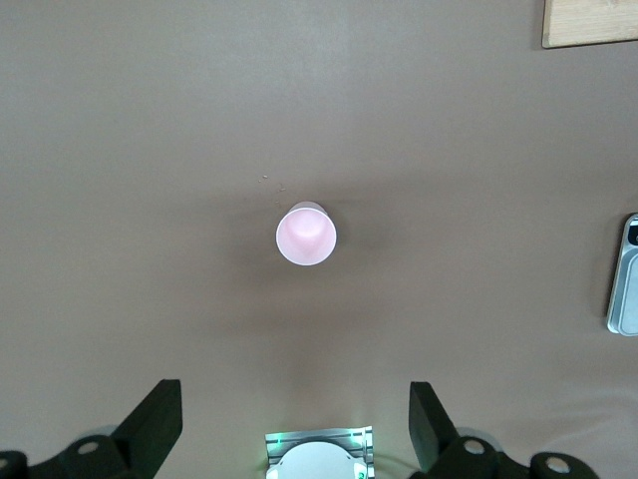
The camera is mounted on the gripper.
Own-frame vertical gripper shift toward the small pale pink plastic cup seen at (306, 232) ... up
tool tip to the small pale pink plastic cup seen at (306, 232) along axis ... 14.9 in
